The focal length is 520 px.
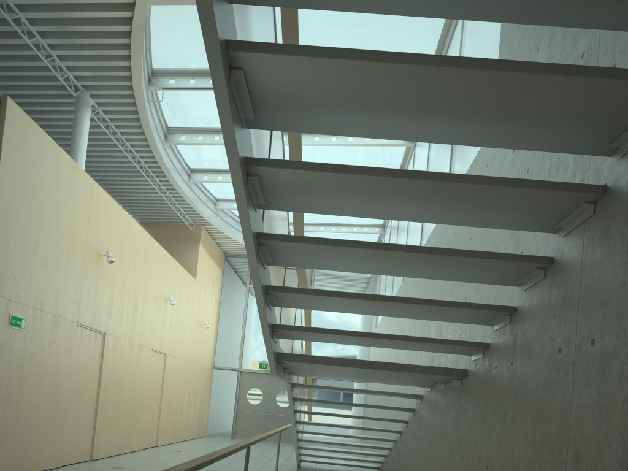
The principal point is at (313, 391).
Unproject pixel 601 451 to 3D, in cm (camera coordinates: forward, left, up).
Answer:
(200, -111, -23)

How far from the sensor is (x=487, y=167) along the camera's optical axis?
4.06 m

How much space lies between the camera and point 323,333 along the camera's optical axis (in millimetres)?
3641

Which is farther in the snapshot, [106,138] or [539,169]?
[106,138]

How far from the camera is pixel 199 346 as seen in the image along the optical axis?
14.1 metres

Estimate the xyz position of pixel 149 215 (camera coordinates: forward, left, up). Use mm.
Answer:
(12732, 4009, 4298)

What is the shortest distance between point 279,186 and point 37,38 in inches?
234

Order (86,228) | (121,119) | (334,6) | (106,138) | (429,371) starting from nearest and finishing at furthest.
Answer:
(334,6) < (429,371) < (86,228) < (121,119) < (106,138)

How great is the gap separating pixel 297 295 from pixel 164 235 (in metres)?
11.2

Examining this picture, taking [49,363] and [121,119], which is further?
[121,119]

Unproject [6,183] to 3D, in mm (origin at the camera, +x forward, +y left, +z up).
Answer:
(5546, 3274, 2212)

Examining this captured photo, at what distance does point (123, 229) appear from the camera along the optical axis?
28.2 feet

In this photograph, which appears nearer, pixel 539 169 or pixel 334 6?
pixel 334 6

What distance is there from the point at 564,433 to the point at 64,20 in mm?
6998

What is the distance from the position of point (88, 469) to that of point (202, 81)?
19.2 ft

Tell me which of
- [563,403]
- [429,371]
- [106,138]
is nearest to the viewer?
[563,403]

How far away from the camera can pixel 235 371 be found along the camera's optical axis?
632 inches

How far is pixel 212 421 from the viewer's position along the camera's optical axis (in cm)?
1603

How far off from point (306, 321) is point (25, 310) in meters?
3.30

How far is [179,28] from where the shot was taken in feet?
22.0

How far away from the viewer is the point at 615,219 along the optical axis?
2064mm

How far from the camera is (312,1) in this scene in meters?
1.69

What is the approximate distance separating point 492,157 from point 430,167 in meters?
3.52
